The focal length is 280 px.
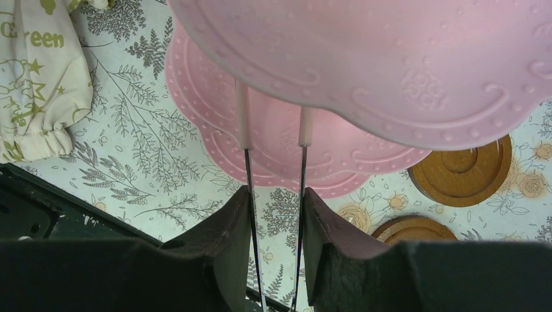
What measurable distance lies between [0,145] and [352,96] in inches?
12.53

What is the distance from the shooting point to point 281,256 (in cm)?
28.9

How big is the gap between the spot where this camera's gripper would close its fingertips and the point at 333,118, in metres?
0.064

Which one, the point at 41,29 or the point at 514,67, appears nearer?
the point at 514,67

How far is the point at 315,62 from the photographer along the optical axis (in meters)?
0.074

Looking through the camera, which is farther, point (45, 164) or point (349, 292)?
point (45, 164)

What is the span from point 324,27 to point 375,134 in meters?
0.033

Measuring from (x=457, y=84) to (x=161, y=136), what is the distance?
0.258 metres

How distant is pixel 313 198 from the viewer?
0.122 m

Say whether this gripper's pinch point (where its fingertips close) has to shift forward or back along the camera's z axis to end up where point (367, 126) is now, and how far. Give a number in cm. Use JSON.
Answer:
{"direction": "back", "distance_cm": 8.0}

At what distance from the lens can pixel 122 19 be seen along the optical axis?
26.7 cm

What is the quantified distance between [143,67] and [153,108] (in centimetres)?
4.1

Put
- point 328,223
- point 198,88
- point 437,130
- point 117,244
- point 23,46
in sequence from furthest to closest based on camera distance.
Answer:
point 23,46
point 198,88
point 328,223
point 437,130
point 117,244

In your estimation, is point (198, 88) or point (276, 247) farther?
point (276, 247)

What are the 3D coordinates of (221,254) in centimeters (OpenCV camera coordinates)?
(-1.3, 2.2, 6.5)

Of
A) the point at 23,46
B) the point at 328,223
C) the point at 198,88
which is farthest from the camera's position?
the point at 23,46

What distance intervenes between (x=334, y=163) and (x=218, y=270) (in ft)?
0.422

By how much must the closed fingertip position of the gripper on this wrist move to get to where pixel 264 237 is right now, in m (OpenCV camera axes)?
(-0.014, 0.062, 0.138)

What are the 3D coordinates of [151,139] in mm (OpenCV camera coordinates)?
(-125, -19, 275)

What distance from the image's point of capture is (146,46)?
270 millimetres

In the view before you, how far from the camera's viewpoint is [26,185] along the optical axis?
10.56 inches

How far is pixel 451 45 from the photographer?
3.12 inches

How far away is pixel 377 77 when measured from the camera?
0.077 m

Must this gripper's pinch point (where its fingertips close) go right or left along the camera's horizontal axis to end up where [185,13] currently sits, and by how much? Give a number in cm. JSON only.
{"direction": "left", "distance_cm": 2.0}

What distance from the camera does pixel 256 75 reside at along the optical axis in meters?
0.066

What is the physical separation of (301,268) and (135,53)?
270 mm

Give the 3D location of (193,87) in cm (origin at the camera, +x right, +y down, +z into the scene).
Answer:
(-5.1, -4.3, 16.6)
